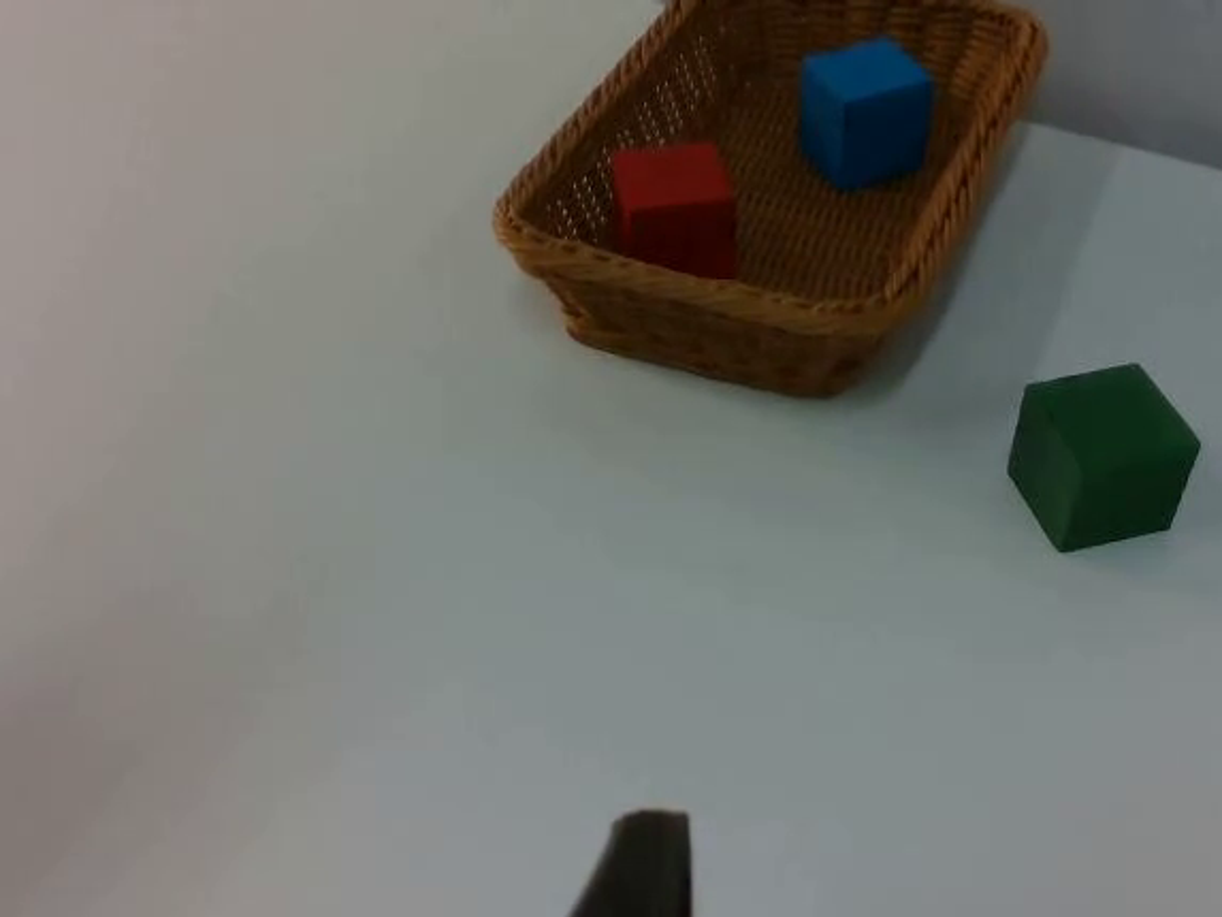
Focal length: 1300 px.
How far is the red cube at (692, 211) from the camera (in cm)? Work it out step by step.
Actual size ≈ 5.3 cm
Edges: (617, 217), (734, 209)
Apparent size = √((734 - 617)² + (217 - 209)²) = 117 px
Distance from the camera = focal length × actual size / apparent size = 1300 × 5.3 / 117 = 58.9 cm
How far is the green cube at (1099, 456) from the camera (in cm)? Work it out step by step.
Actual size ≈ 7.3 cm
Edges: (1012, 475), (1195, 436)
Apparent size = √((1195 - 1012)² + (475 - 436)²) = 187 px
Distance from the camera = focal length × actual size / apparent size = 1300 × 7.3 / 187 = 50.7 cm
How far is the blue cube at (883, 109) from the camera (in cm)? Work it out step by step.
Actual size ≈ 7.0 cm
Edges: (800, 130), (932, 97)
Apparent size = √((932 - 800)² + (130 - 97)²) = 136 px
Distance from the camera = focal length × actual size / apparent size = 1300 × 7.0 / 136 = 66.9 cm
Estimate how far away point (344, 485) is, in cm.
55.4
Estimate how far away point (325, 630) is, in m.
0.501
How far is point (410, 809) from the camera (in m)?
0.448
